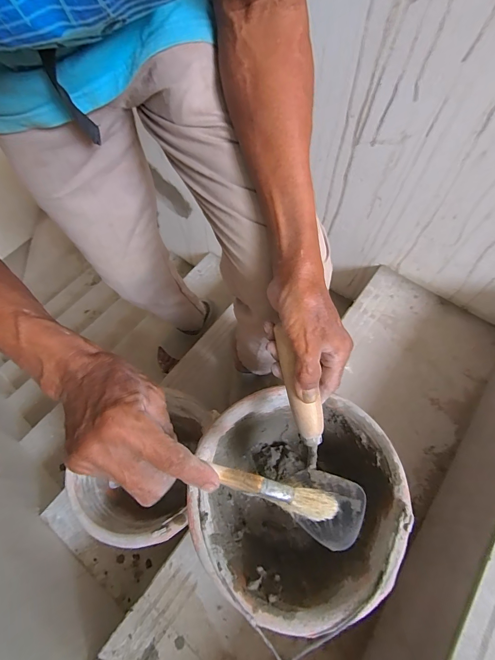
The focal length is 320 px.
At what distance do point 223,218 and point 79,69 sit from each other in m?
0.189

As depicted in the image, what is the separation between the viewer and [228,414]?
41.3cm

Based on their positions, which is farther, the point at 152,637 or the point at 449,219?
the point at 449,219

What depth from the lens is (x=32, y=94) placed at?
329 millimetres

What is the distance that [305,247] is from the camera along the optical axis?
0.917 ft

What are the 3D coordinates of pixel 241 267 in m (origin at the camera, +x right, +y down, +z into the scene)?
(-0.007, -0.068, 0.352)

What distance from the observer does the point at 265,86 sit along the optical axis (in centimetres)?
26.6

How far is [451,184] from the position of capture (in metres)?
0.494

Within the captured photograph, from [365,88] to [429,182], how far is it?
0.560 feet

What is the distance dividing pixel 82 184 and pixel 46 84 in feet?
0.440

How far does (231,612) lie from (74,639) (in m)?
0.218

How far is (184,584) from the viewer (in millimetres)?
468

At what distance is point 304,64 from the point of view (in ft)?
0.877

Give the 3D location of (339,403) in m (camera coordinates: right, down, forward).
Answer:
(0.121, 0.096, 0.423)

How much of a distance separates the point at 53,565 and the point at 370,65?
927 millimetres

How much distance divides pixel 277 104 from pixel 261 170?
50mm

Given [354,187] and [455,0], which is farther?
[354,187]

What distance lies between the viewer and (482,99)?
40.2 centimetres

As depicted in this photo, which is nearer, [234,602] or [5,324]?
[5,324]

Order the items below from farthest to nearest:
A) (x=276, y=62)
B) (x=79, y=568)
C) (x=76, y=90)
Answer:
(x=79, y=568) → (x=76, y=90) → (x=276, y=62)

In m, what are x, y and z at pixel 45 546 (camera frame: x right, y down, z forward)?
(-0.366, 0.393, 0.585)

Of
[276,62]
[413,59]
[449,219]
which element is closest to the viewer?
[276,62]

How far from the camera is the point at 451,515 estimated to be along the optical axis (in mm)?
433
